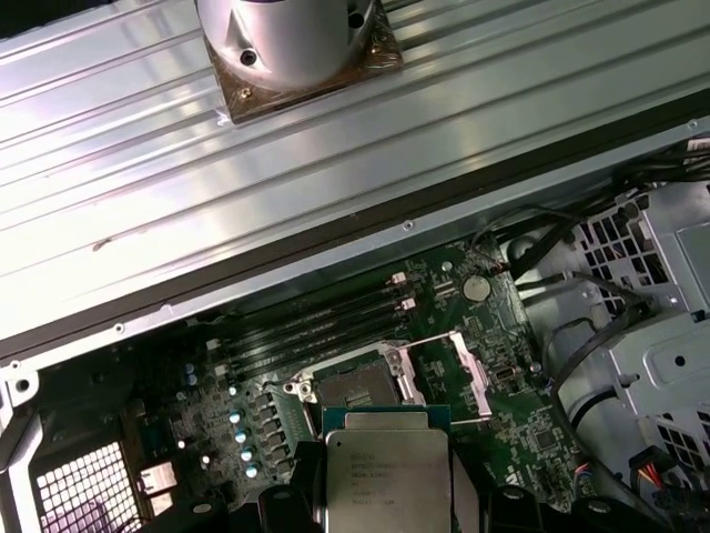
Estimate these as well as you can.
the cpu cover at pixel (x=446, y=372) distance to camera: 33 centimetres
the spot at pixel (x=188, y=190) distance to camera: 38 centimetres
the spot at pixel (x=416, y=198) distance to camera: 20 centimetres
the spot at pixel (x=214, y=51) distance to camera: 39 centimetres
the spot at pixel (x=200, y=240) distance to camera: 37 centimetres
the spot at pixel (x=280, y=435) distance to camera: 33 centimetres
